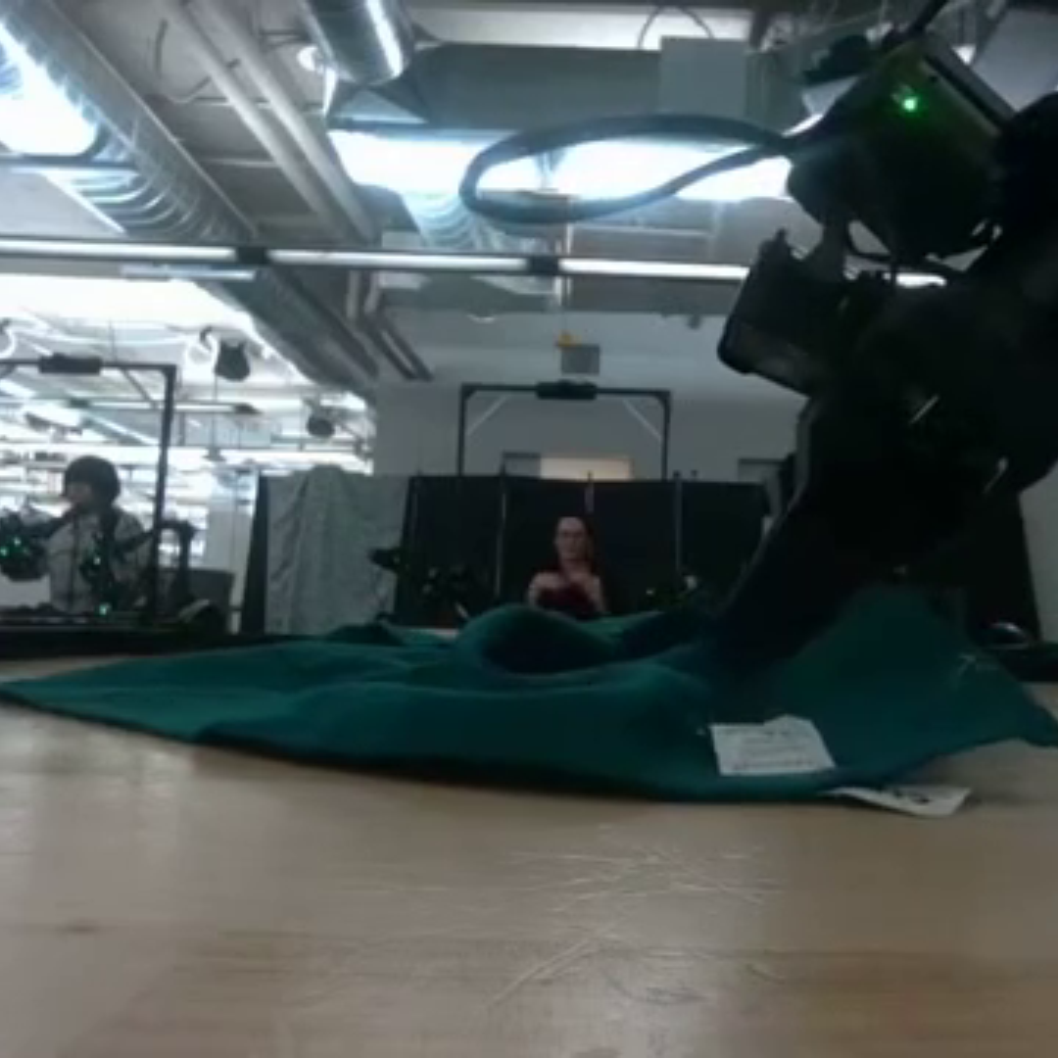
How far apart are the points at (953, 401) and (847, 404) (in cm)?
9.4
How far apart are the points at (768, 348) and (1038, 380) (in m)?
0.12
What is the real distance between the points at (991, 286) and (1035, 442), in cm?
10.9
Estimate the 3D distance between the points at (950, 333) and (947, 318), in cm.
0.4
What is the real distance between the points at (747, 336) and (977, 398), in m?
0.12
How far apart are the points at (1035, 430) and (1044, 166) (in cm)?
16.3
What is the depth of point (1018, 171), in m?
0.35
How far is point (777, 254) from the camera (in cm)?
32.1
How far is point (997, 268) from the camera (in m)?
0.34
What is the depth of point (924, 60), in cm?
34.7
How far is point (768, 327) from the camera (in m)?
0.34
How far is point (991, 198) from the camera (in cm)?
34.6
